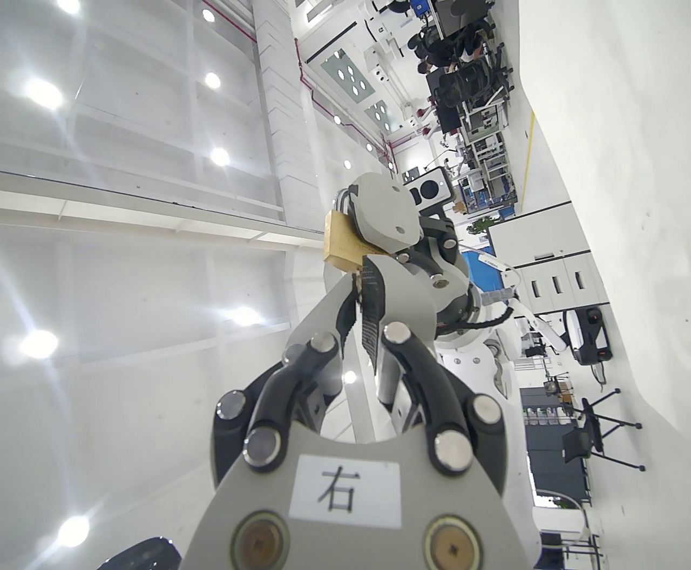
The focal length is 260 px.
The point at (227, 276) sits 313.0 cm from the camera.
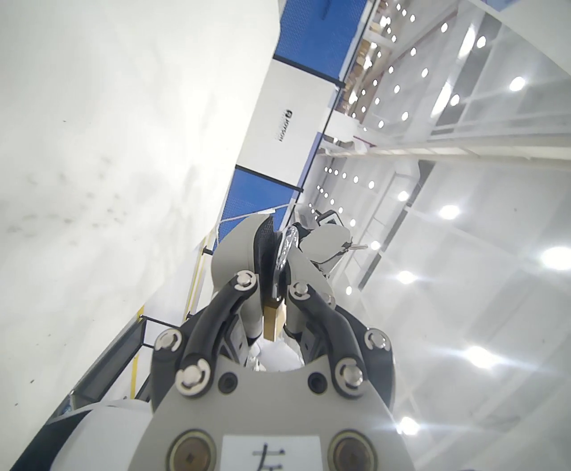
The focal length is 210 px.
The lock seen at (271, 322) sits 11.8 cm from the camera.
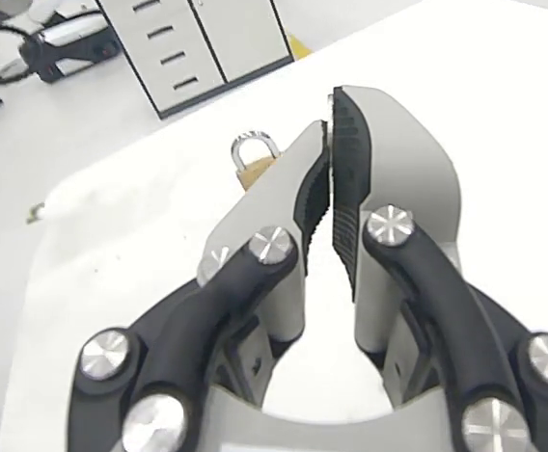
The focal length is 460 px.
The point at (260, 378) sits 9.4 cm from the camera.
